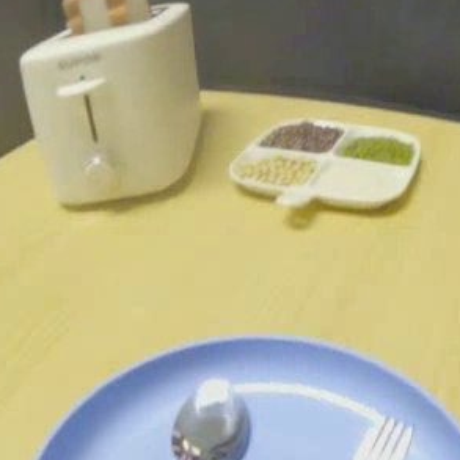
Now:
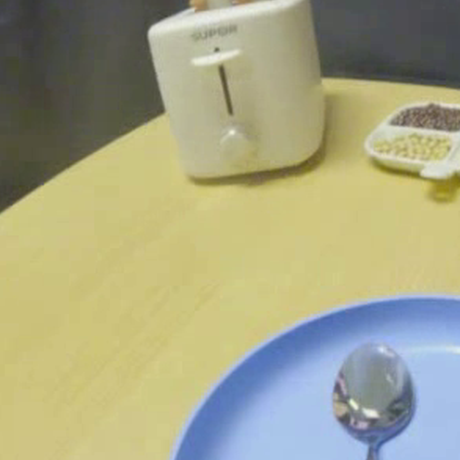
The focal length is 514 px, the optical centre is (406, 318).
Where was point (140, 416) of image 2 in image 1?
[9, 449]
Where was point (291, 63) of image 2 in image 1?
[159, 87]
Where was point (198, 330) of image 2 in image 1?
[58, 364]
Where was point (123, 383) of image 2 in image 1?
out of view
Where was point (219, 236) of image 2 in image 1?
[82, 265]
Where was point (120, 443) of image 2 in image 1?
out of view
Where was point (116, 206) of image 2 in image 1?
out of view
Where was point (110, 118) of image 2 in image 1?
out of view
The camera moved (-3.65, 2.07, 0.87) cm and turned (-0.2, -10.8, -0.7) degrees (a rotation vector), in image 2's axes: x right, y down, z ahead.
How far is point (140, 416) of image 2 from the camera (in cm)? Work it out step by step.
Match in image 1: (9, 449)
Lens distortion: too large to triangulate
Depth by eye ≈ 24.3 cm
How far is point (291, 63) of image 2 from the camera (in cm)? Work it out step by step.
Match in image 1: (159, 87)
Lens distortion: too large to triangulate
Depth by eye ≈ 36.0 cm
